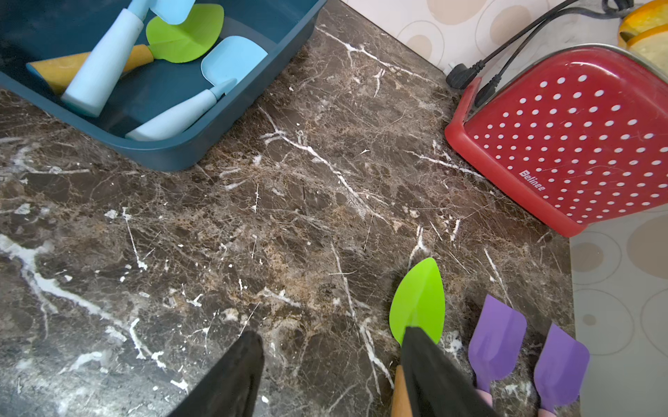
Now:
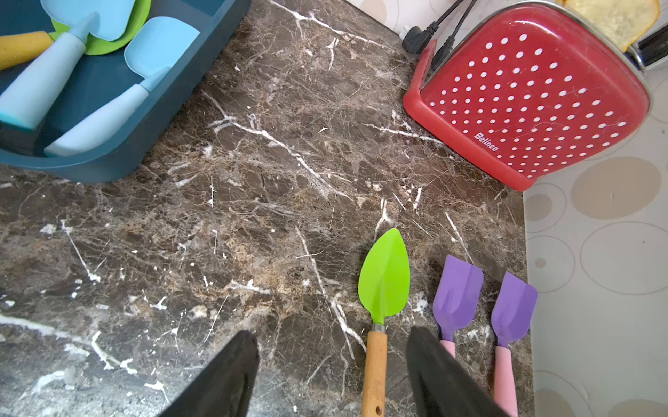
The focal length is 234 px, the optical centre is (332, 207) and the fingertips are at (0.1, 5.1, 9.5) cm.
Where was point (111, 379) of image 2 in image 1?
[141, 369]
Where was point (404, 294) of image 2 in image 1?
[437, 331]
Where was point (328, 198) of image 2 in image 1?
[365, 218]
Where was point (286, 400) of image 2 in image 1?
out of view
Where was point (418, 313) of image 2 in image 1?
[451, 355]
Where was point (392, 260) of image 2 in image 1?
[427, 291]
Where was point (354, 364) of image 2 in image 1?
[380, 399]
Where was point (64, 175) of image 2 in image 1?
[137, 158]
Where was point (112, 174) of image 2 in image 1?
[176, 166]
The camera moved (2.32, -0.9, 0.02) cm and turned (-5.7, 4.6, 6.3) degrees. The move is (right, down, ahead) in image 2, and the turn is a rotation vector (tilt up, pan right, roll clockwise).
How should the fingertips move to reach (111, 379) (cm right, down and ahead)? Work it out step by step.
Same point in image 1: (141, 369)
Lens distortion: small
Corrected for the turn = (141, 369) rotated by (5.7, -4.6, -6.3) degrees = (140, 366)
Shift in x = 140 − 111 = 29 px
Pixels from centre = 140 − 332 = -192 px
Depth = (focal length × move right − pixels from centre × move ahead) ÷ shift = (234 × 2.32 − (-192) × 0.02) ÷ 29 = (542.88 − (-3.84)) ÷ 29 = 546.72 ÷ 29 = 18.9 cm
Right of the camera ≈ -18.0 cm
Down from the camera ≈ 13.0 cm
From the fingertips = (right, down, depth) − fingertips = (-18.0, 13.0, 18.9) − (0.1, 5.1, 9.5) = (-18.1, 7.9, 9.4) cm
Would closing now pinch that exact spot? no
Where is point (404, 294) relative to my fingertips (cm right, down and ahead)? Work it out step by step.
Same point in image 1: (437, 331)
Lens distortion: small
Corrected for the turn = (437, 331) rotated by (5.7, -4.6, -6.3) degrees = (422, 289)
Shift in x = 422 − 404 = 18 px
Pixels from centre = 422 − 332 = 90 px
Depth = (focal length × move right − pixels from centre × move ahead) ÷ shift = (234 × 2.32 − 90 × 0.02) ÷ 18 = (542.88 − 1.8) ÷ 18 = 541.08 ÷ 18 = 30.1 cm
Right of the camera ≈ 9.2 cm
Down from the camera ≈ 10.5 cm
From the fingertips = (right, down, depth) − fingertips = (9.2, 10.5, 30.1) − (0.1, 5.1, 9.5) = (9.1, 5.4, 20.6) cm
Would closing now pinch that exact spot? no
